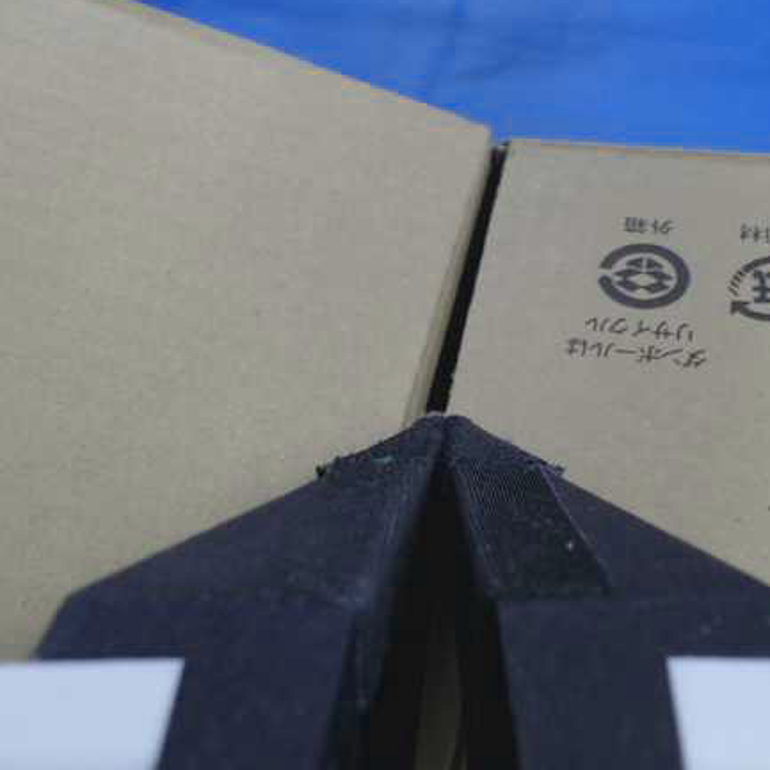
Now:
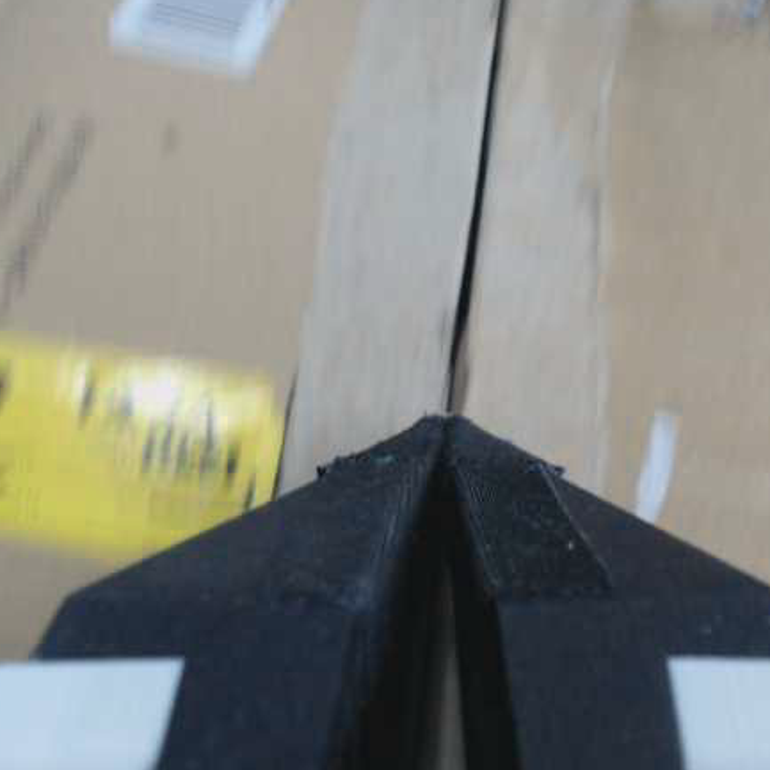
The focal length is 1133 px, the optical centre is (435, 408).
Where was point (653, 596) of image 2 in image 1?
on the gripper
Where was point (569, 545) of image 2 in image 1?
on the gripper
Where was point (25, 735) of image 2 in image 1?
on the gripper
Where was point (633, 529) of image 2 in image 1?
on the gripper
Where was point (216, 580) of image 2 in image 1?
on the gripper
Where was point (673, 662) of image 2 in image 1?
on the gripper
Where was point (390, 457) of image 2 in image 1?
on the gripper
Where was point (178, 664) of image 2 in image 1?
on the gripper
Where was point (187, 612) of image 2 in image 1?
on the gripper
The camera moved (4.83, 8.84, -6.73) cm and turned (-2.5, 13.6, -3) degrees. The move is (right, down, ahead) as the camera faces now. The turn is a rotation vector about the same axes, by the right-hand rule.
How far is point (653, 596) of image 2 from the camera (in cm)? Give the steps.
Match in image 1: it moves with the camera, so can't triangulate
Estimated depth ≈ 7.9 cm
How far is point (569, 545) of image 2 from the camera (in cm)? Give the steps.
Match in image 1: it moves with the camera, so can't triangulate
Estimated depth ≈ 9.3 cm
